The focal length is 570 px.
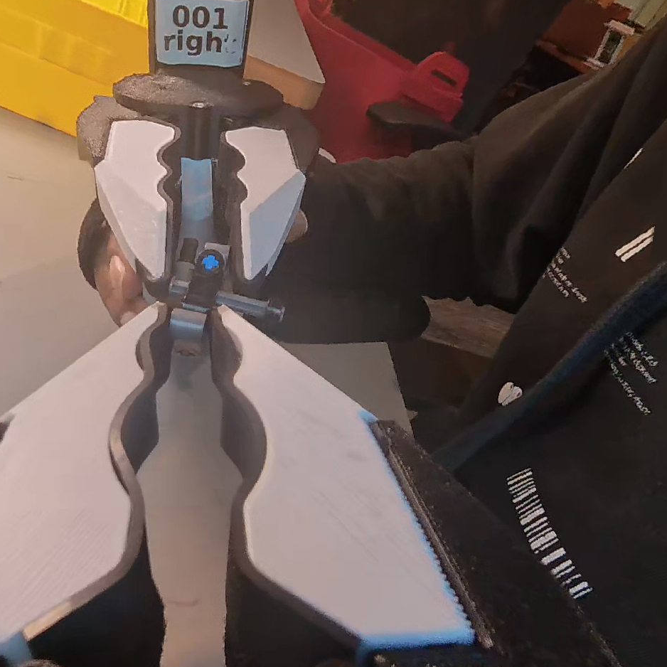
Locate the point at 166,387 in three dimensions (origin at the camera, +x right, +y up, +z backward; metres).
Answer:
(-0.090, -0.028, -0.286)

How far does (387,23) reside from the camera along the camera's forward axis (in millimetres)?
1381

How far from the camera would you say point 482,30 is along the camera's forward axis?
1.271 meters

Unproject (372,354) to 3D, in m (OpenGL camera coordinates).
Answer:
(0.019, -0.016, -0.402)

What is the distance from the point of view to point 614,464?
0.756ft

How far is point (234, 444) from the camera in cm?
10.8

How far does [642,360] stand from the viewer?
9.59 inches

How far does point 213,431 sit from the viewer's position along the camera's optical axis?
0.911ft

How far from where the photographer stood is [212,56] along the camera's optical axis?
0.261 m

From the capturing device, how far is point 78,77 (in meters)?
0.419

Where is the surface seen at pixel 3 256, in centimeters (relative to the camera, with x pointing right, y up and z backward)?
(-19.2, 4.5, -29.9)

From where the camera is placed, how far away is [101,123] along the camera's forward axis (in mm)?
208
